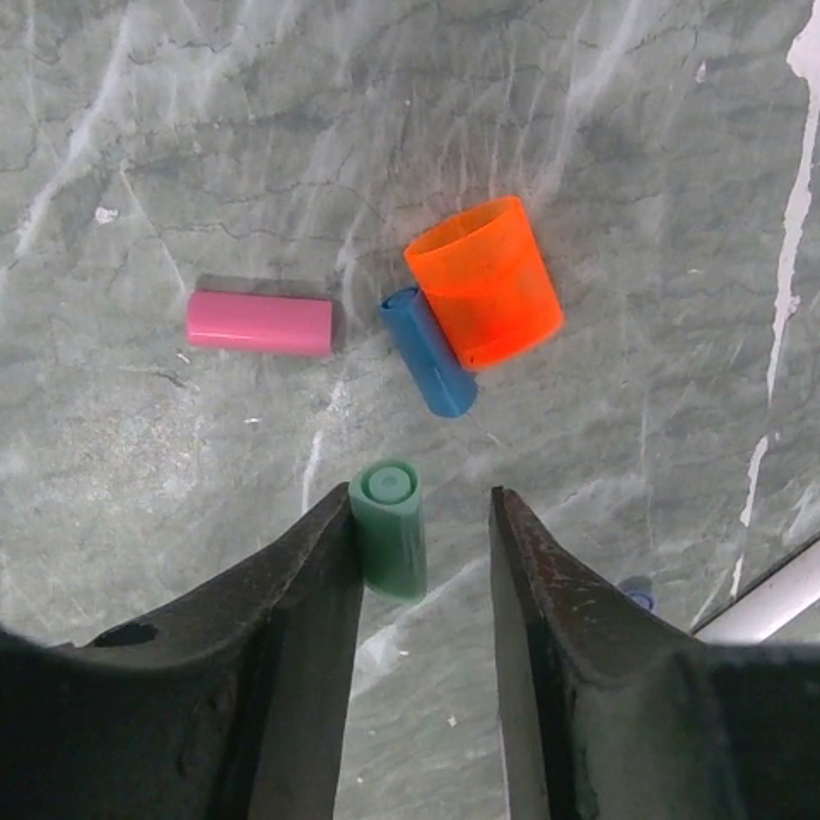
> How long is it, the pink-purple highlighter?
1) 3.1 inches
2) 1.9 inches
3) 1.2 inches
3
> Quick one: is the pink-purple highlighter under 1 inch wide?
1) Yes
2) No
1
